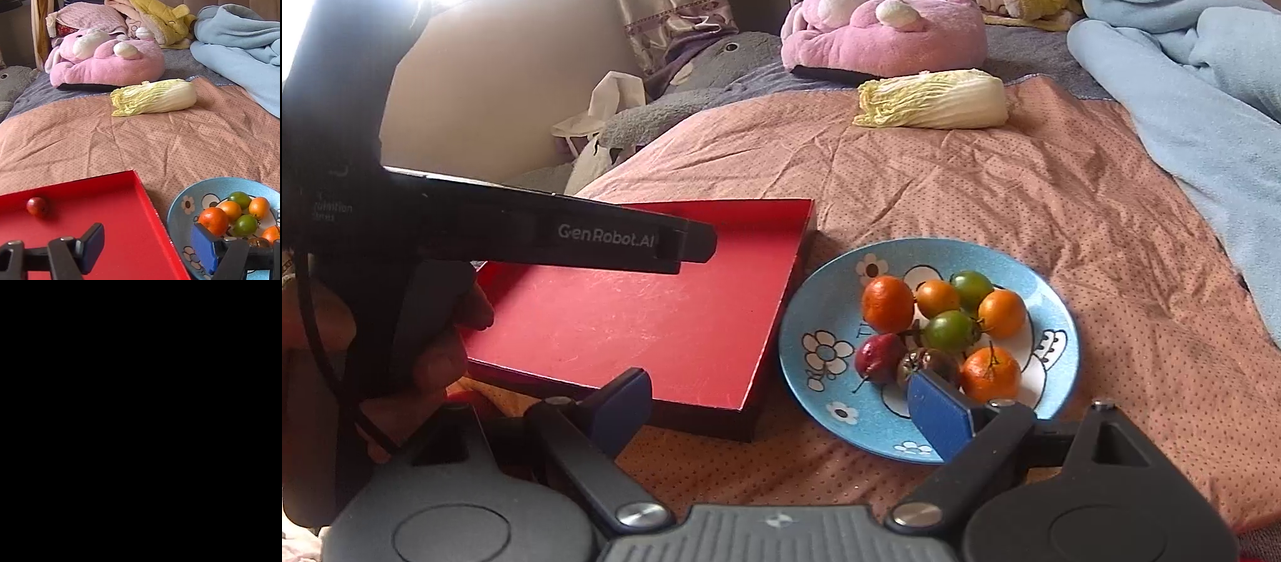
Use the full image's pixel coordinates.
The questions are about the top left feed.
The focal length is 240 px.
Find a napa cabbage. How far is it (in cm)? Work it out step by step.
Position in the image: (154, 98)
Endpoints: (111, 101), (196, 92)
Size in pixels = sqrt((196 - 111)^2 + (101 - 92)^2) = 85 px
Physical size ≈ 20.9 cm
Distance = focal length * physical size / size in pixels = 240 * 20.9 / 85 = 59.0 cm
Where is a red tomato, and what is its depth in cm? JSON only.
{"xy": [37, 206], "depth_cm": 31.6}
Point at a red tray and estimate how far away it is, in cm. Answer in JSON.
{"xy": [112, 220], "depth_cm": 33.0}
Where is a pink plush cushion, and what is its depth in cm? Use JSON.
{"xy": [105, 59], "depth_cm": 62.6}
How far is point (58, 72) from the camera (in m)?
0.664
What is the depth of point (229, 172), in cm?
40.1
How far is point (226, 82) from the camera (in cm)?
76.4
